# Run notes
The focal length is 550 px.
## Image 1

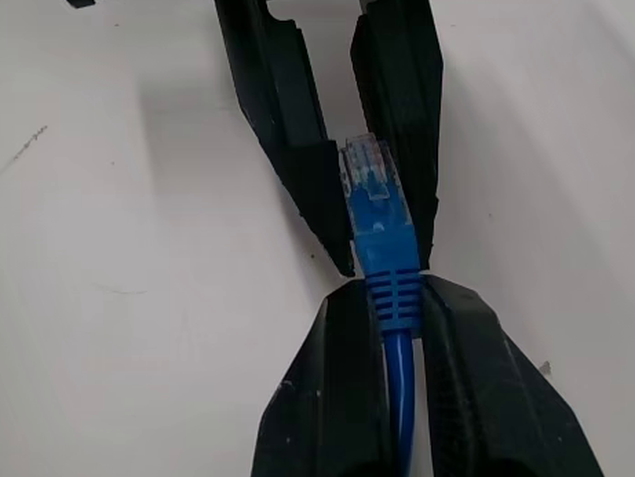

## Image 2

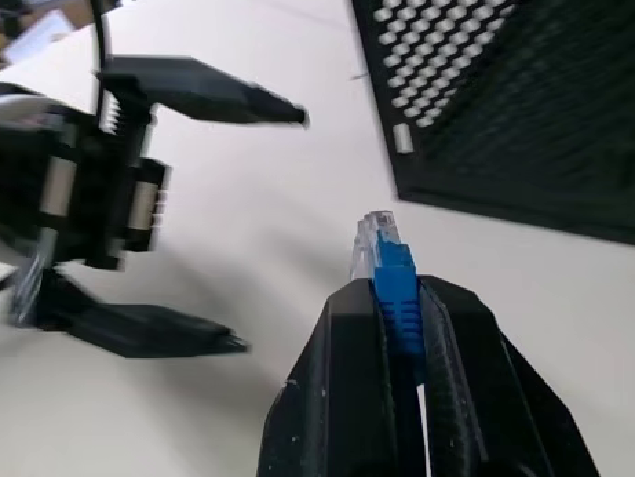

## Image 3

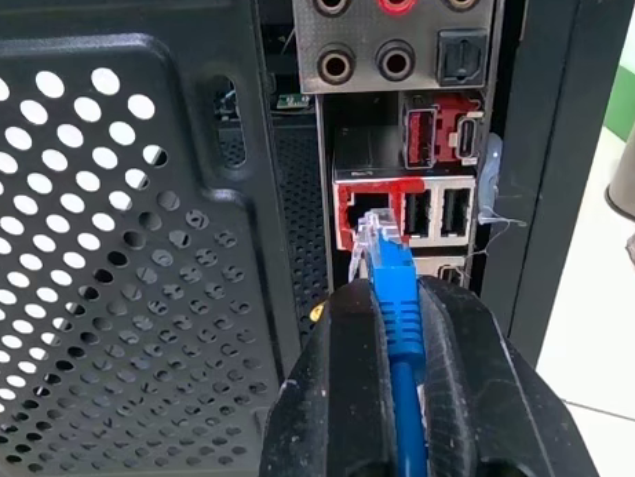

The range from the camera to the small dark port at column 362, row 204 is 134 mm.
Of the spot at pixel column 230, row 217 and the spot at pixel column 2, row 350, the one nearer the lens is the spot at pixel column 230, row 217.
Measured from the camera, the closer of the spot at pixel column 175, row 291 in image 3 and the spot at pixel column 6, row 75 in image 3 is the spot at pixel column 6, row 75 in image 3.
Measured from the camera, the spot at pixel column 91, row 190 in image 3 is 125 mm away.
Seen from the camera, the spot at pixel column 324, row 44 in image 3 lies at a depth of 110 mm.
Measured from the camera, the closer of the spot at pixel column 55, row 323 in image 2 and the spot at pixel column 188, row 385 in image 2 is the spot at pixel column 55, row 323 in image 2.
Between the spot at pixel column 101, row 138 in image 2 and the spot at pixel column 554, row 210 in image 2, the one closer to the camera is the spot at pixel column 101, row 138 in image 2.
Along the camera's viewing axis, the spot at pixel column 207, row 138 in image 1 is 168 mm out.
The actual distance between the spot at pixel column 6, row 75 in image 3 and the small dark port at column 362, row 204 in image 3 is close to 80 mm.
